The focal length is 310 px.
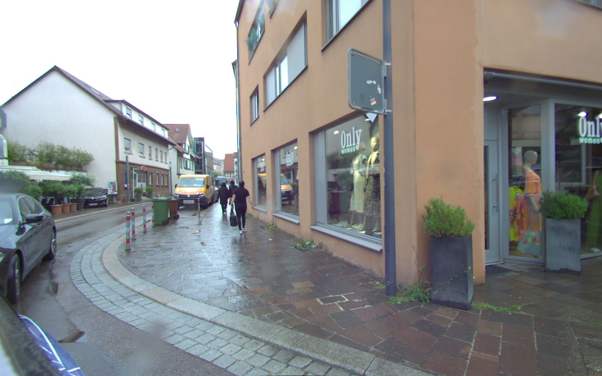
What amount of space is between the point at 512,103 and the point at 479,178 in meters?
1.98

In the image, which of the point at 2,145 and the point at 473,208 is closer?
the point at 473,208

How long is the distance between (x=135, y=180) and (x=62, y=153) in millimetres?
7338

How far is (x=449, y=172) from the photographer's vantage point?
4046 mm

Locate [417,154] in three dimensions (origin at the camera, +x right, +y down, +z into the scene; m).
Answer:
(1.53, -0.40, 3.95)

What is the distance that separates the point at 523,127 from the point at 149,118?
3591cm

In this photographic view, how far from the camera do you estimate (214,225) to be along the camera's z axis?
11.2 m

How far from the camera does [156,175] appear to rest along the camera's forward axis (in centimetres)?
3607

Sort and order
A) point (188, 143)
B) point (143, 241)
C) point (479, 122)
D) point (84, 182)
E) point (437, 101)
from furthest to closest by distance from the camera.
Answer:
1. point (188, 143)
2. point (84, 182)
3. point (143, 241)
4. point (479, 122)
5. point (437, 101)

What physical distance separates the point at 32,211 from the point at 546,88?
8931 mm

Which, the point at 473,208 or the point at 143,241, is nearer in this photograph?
the point at 473,208

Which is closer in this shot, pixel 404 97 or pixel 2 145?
pixel 404 97

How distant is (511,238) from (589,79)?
2.66 m

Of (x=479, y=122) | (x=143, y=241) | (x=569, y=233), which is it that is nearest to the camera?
(x=479, y=122)

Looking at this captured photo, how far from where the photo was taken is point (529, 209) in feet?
19.8

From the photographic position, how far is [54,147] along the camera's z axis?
71.8 feet

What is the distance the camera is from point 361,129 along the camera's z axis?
5546 millimetres

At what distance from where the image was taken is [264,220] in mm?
12027

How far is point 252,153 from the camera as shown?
48.0 feet

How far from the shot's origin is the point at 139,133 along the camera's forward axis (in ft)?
103

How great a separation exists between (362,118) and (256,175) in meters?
9.23

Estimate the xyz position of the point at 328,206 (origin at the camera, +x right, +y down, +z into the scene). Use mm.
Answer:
(717, 410, 6961)

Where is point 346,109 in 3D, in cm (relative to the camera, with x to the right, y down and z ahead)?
(93, -137, 573)
